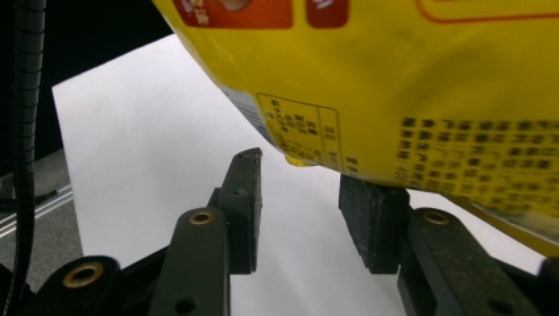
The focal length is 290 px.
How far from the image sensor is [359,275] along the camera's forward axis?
0.520 ft

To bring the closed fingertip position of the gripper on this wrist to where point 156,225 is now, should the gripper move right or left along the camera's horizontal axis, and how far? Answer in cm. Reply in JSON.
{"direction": "left", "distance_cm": 9.5}

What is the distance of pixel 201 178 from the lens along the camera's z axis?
0.220 meters

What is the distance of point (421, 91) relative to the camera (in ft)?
0.179

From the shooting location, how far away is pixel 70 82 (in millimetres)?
346

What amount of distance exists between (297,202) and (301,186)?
1.3cm

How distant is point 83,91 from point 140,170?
168mm

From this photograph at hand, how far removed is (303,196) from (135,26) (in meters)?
0.929

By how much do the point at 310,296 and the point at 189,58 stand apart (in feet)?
0.946

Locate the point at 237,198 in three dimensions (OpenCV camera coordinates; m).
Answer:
(-0.011, 0.011, 0.077)

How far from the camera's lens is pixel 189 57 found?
13.14 inches

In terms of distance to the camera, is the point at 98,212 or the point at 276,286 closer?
the point at 276,286

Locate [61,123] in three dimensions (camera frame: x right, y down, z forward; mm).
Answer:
(-230, -38, 301)

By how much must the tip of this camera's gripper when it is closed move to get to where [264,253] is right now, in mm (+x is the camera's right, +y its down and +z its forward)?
(-18, 50, 63)

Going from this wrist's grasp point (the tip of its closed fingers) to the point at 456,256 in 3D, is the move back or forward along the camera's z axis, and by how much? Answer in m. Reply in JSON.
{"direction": "back", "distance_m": 0.052}

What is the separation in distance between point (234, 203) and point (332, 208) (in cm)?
12.1

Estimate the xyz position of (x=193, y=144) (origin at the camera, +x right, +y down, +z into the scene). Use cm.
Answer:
(-7.3, -1.3, 24.5)

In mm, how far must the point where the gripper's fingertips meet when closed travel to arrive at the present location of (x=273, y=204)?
87

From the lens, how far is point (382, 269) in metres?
0.082

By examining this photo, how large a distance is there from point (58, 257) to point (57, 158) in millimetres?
486

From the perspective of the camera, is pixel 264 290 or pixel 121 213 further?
pixel 121 213

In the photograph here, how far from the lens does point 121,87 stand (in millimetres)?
321

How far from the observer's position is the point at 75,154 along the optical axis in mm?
267

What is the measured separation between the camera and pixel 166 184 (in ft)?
0.731

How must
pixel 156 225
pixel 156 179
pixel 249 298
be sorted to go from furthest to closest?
pixel 156 179 → pixel 156 225 → pixel 249 298

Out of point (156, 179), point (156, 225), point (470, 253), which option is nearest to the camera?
point (470, 253)

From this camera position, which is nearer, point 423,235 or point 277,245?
point 423,235
